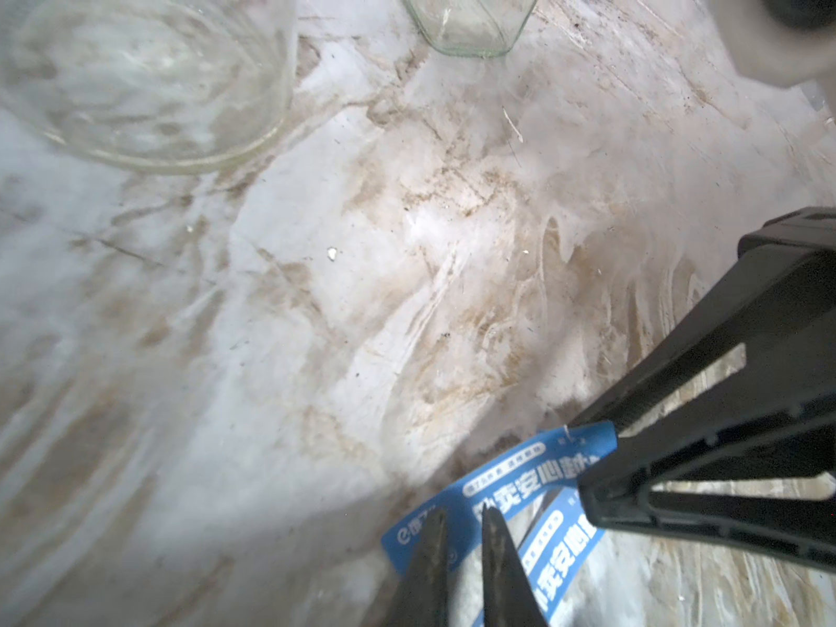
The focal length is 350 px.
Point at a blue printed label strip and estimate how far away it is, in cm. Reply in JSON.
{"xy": [544, 464], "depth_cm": 10.5}
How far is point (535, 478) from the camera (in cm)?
10.6
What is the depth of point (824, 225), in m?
0.099
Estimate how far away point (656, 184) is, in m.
0.207
